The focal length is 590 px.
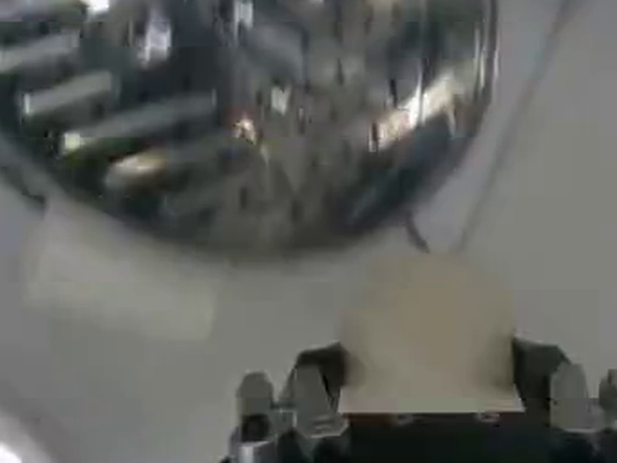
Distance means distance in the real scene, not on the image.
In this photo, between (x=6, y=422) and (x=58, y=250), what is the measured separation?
7.92 inches

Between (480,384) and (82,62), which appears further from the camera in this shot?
(82,62)

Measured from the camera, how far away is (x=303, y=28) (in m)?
0.36

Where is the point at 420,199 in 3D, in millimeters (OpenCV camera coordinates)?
(60, -17, 307)

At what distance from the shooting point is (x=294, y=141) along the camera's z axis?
36.0cm

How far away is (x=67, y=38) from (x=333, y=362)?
229 mm

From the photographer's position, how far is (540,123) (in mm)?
584

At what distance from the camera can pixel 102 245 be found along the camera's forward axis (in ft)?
0.88

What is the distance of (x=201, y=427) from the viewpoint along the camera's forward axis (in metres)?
0.48

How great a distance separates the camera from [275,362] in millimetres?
501

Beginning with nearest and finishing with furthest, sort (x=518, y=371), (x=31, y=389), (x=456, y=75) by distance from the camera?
(x=518, y=371)
(x=456, y=75)
(x=31, y=389)

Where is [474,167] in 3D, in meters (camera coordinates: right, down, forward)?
(0.175, -0.067, 0.599)

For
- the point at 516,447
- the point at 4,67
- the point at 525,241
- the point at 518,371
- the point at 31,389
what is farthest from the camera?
the point at 525,241

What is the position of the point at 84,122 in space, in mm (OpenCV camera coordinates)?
(-111, -55, 317)

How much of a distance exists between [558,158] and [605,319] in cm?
19.8

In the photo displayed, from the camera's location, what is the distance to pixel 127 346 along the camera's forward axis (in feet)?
1.51

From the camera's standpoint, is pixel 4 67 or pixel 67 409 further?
pixel 67 409

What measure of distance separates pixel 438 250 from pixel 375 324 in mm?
391

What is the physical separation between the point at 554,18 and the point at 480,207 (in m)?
0.26

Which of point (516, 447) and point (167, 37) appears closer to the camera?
point (516, 447)

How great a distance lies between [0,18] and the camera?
305mm

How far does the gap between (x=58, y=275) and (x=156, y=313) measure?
0.04 m

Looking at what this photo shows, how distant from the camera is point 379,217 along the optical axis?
30.3 cm
